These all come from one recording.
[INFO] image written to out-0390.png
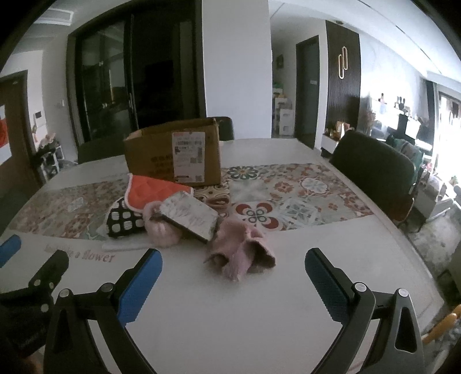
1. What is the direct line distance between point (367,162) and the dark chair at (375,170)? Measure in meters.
0.049
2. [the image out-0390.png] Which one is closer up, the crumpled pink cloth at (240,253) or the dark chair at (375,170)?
crumpled pink cloth
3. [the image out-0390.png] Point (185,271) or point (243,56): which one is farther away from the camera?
point (243,56)
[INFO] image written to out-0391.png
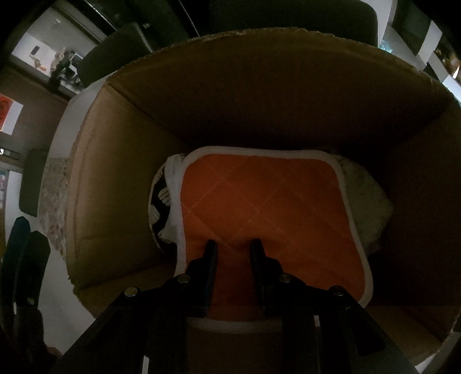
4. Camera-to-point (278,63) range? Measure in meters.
0.067
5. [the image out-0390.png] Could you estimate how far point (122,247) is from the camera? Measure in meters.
0.282
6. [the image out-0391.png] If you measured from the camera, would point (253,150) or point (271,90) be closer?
point (271,90)
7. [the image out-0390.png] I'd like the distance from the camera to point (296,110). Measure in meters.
3.276
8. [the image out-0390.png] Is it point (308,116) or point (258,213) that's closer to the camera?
point (258,213)
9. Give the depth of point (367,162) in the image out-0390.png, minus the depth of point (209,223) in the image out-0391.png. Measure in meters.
0.342
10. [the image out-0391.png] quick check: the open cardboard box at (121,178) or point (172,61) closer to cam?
point (172,61)
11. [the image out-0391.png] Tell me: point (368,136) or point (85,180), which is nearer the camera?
point (85,180)
